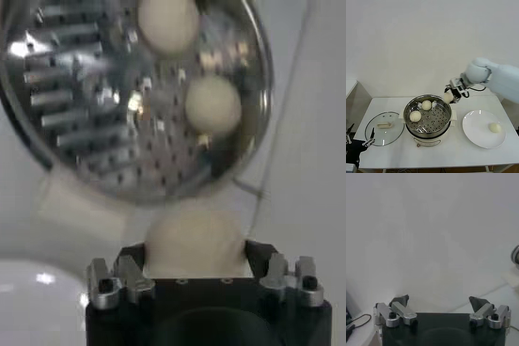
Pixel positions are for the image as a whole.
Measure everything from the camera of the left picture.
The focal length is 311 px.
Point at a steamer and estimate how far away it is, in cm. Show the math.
Location: (82, 103)
Endpoints: (3, 102), (271, 102)
Size in pixels = 271 - 3 = 268 px
Physical size ≈ 30.7 cm
Depth = focal length × physical size / size in pixels = 311 × 30.7 / 268 = 35.6 cm
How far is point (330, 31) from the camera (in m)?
0.646
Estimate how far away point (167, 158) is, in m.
0.400
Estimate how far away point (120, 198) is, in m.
0.303
